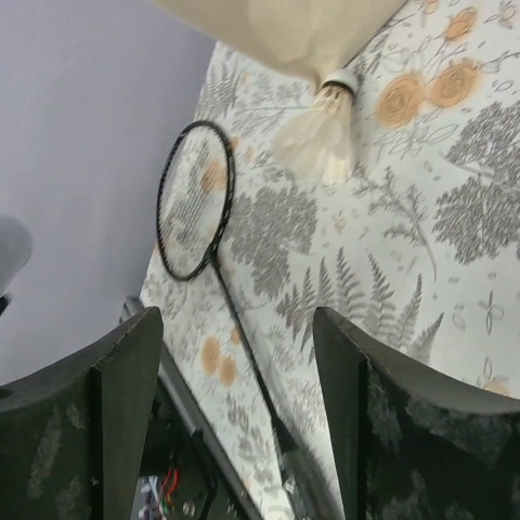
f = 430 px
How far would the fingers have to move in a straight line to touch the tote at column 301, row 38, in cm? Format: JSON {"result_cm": 27.0}
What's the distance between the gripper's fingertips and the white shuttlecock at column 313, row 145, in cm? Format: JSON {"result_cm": 18.6}
